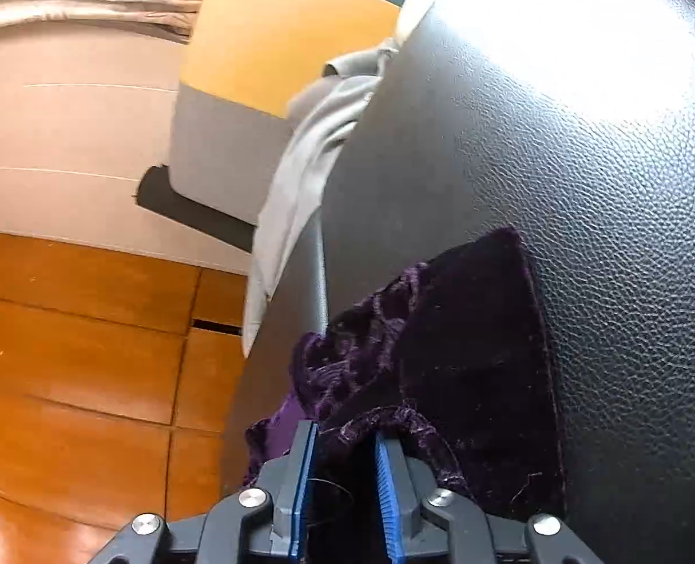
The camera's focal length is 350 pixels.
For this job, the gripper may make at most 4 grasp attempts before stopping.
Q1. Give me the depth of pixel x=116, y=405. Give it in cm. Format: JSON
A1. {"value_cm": 99.4}

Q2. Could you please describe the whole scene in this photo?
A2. A gripper with two dark jaws and blue inner pads is positioned at a piece of purple, velvety fabric lying on a black, leather-like surface. A light grey cloth hangs over the edge of that surface, near a yellow and grey object. Shiny orange-brown tiles are visible below.

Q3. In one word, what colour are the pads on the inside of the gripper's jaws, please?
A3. Blue

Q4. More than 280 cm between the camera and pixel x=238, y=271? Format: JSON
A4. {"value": false}

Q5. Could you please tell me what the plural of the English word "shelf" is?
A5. The plural of "shelf" is "shelves".

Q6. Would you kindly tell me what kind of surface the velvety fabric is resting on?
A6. A black, leather-like surface

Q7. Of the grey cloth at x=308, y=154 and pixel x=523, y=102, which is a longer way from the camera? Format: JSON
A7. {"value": "grey cloth at x=308, y=154"}

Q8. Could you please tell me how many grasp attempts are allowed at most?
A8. 4 grasp attempts

